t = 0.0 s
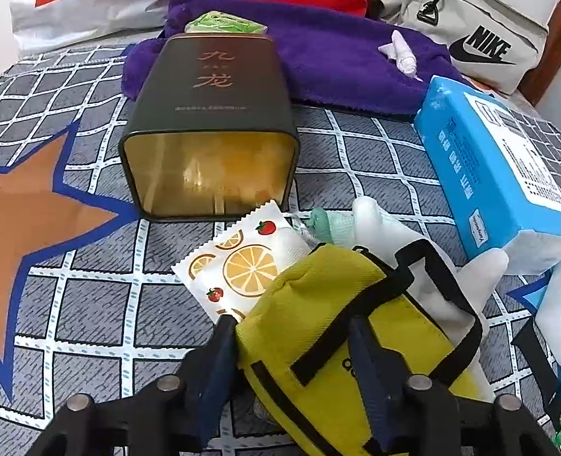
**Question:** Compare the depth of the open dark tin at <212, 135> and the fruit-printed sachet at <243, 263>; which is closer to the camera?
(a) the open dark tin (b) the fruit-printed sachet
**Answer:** (a)

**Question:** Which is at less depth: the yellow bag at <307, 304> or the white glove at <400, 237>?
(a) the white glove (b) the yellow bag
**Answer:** (b)

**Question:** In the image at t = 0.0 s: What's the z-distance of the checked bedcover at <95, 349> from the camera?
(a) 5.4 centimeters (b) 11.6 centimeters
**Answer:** (b)

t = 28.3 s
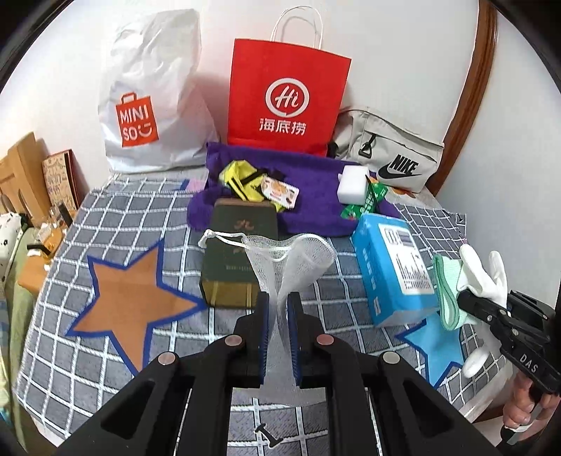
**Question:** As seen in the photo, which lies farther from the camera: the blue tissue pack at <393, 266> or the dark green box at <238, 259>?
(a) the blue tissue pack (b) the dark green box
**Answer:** (a)

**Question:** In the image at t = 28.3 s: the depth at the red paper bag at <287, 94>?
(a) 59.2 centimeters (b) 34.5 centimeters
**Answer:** (b)

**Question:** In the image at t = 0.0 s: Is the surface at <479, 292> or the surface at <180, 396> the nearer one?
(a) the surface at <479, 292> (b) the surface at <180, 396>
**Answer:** (b)

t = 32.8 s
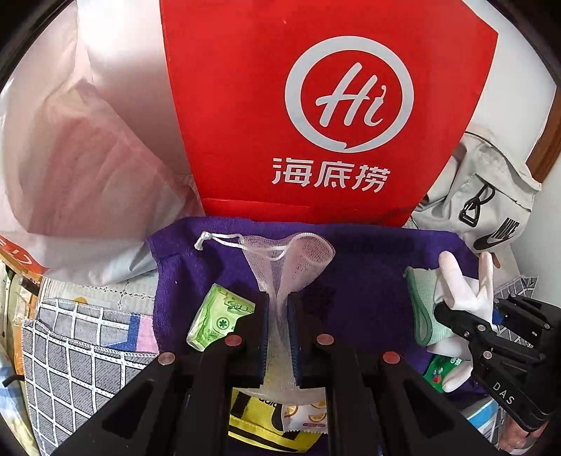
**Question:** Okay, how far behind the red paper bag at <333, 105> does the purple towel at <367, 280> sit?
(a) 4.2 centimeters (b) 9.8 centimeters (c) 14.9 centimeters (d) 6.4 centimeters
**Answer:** (b)

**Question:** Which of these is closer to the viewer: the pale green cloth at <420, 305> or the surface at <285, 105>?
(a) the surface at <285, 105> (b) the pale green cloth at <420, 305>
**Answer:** (a)

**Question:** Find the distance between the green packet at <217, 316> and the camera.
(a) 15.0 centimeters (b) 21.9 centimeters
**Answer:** (a)

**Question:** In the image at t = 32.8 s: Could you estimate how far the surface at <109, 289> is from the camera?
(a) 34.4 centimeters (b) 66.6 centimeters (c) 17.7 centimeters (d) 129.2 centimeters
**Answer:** (c)

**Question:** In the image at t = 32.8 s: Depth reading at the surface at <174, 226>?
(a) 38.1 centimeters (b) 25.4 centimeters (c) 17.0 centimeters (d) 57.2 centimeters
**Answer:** (c)

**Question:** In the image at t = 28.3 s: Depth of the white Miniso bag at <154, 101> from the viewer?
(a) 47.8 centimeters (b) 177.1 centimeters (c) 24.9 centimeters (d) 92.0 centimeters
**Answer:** (c)

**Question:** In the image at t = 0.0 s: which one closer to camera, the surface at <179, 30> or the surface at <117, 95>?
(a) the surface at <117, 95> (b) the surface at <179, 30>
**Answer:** (a)

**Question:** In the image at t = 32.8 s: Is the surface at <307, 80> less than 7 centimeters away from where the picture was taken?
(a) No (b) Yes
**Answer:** (a)

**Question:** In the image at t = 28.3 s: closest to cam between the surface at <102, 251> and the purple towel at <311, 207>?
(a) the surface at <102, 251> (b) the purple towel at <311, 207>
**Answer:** (a)

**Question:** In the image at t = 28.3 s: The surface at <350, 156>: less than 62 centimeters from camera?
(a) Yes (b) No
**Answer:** (a)

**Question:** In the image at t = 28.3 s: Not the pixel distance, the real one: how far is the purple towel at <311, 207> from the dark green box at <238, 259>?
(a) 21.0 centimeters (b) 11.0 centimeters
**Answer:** (a)

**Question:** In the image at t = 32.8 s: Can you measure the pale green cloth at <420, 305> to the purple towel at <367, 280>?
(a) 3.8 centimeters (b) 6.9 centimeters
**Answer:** (b)

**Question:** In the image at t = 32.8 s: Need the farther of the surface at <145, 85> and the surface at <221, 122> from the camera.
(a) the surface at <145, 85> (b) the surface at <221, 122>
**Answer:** (a)

